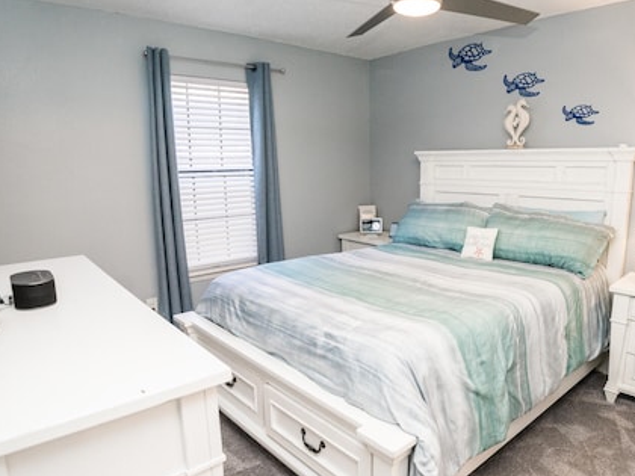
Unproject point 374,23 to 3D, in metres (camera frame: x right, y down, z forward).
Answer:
(0.31, -1.14, 2.36)

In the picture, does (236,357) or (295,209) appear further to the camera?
(295,209)

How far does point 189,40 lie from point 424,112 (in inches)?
80.5

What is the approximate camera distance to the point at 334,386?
1755 mm

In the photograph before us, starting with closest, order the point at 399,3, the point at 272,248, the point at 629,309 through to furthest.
the point at 399,3, the point at 629,309, the point at 272,248

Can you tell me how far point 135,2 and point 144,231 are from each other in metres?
1.54

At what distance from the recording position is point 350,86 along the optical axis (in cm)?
440

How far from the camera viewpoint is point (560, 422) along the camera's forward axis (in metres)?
2.28

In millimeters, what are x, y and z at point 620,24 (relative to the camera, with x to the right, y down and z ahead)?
(1925, -1352, 2669)

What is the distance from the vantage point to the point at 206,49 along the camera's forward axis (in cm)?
354

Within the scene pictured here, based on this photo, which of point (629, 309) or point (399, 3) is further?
point (629, 309)

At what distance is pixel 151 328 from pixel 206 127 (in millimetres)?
2694

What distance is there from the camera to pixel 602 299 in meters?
2.54

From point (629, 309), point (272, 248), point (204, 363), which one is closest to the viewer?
point (204, 363)

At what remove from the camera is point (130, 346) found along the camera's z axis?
44.9 inches

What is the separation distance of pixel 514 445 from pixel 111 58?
347cm

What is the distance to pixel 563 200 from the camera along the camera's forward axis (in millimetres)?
2973

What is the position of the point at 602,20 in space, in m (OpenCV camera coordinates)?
(1.86, -1.41, 2.75)

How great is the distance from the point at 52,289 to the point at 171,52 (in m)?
2.45

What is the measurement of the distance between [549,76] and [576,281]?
5.11 ft

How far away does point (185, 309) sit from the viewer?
11.5 ft

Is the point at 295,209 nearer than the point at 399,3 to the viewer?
No

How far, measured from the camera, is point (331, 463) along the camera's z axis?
1.76 metres
